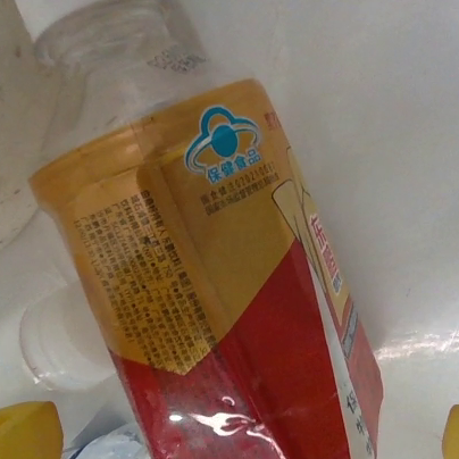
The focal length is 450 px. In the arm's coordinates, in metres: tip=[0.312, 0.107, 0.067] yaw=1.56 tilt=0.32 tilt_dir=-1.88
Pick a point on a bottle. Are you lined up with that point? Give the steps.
Bottle: pixel (215, 323)
Where the gripper would land: (253, 425)
Gap right in the image ≈ -0.007 m
Gap up in the image ≈ 0.025 m
Image right, in the arm's axes = (cos(yaw), sin(yaw)) = (cos(1.56), sin(1.56)) = (0.011, 1.000)
Image up, in the arm's axes = (-sin(yaw), cos(yaw)) = (-1.000, 0.011)
Move = gap right × image right + gap up × image up = -0.007 × (0.011, 1.000) + 0.025 × (-1.000, 0.011) = (-0.025, -0.007) m
Goal = tip + move = (0.312, 0.107) + (-0.025, -0.007) = (0.287, 0.100) m
Length of the move = √((-0.025)² + (-0.007)²) = 0.026 m
Lined up (within 0.02 m)? 0.026 ≥ 0.02, so no
